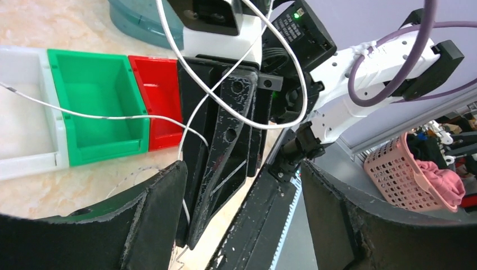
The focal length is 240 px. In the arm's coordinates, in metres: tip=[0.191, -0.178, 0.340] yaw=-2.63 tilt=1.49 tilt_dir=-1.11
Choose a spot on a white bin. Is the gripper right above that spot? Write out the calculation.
White bin: pixel (34, 148)
Where the gripper would land: (218, 185)
Gap right in the image ≈ -0.179 m
Gap up in the image ≈ 0.123 m
Image right, in the arm's axes = (cos(yaw), sin(yaw)) = (cos(-2.63), sin(-2.63)) = (-0.872, -0.490)
Image up, in the arm's axes = (-sin(yaw), cos(yaw)) = (0.490, -0.872)
Move = gap right * image right + gap up * image up = -0.179 * (-0.872, -0.490) + 0.123 * (0.490, -0.872) = (0.216, -0.020) m
New position = tip + move = (0.191, -0.178) + (0.216, -0.020) = (0.407, -0.198) m
Distance to move = sqrt(0.216^2 + (-0.020)^2) = 0.217 m
Lined up (within 0.02 m)? 0.217 >= 0.02, so no
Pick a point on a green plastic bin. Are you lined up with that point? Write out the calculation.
Green plastic bin: pixel (93, 76)
Where the gripper would land: (218, 185)
Gap right in the image ≈ -0.148 m
Gap up in the image ≈ 0.276 m
Image right, in the arm's axes = (cos(yaw), sin(yaw)) = (cos(-2.63), sin(-2.63)) = (-0.872, -0.490)
Image up, in the arm's axes = (-sin(yaw), cos(yaw)) = (0.490, -0.872)
Move = gap right * image right + gap up * image up = -0.148 * (-0.872, -0.490) + 0.276 * (0.490, -0.872) = (0.264, -0.168) m
New position = tip + move = (0.191, -0.178) + (0.264, -0.168) = (0.455, -0.346) m
Distance to move = sqrt(0.264^2 + (-0.168)^2) = 0.313 m
Lined up (within 0.02 m)? 0.313 >= 0.02, so no
